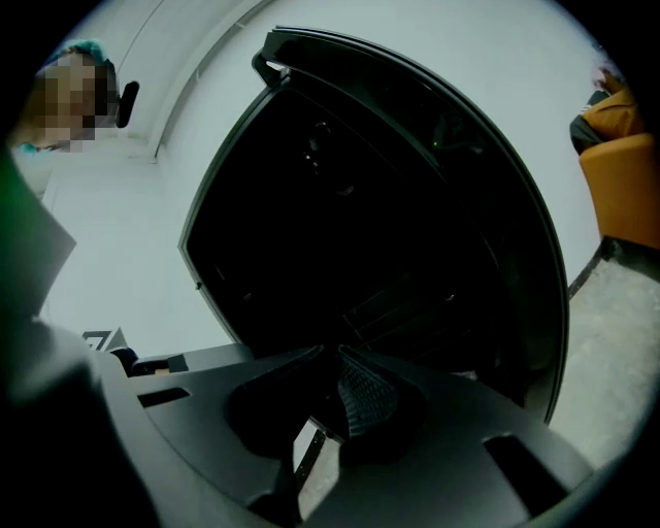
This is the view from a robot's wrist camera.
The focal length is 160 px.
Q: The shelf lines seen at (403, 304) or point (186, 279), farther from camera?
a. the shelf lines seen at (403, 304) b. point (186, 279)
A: b
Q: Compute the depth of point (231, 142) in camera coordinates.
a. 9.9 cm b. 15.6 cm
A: b
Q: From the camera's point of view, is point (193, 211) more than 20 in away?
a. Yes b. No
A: b
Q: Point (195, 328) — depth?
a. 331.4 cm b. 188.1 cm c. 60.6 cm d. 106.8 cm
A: c
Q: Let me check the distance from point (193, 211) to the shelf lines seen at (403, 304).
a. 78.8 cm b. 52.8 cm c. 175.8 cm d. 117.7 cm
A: b
